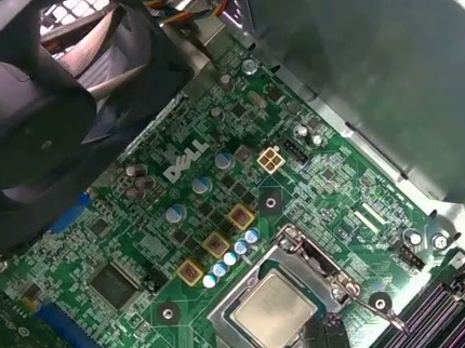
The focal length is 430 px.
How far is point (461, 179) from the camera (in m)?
0.163
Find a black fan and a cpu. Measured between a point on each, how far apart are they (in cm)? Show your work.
Black fan: pixel (26, 93), depth ≈ 10.6 cm
Cpu: pixel (274, 313), depth ≈ 21.0 cm
Difference across the image ≈ 10.8 cm
Depth difference = 21.0 - 10.6 = 10.4 cm
Total distance = √(difference across the image² + depth difference²) = √(10.8² + 10.4²) = 15.0 cm
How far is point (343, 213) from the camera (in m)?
0.220
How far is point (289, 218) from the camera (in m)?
0.218
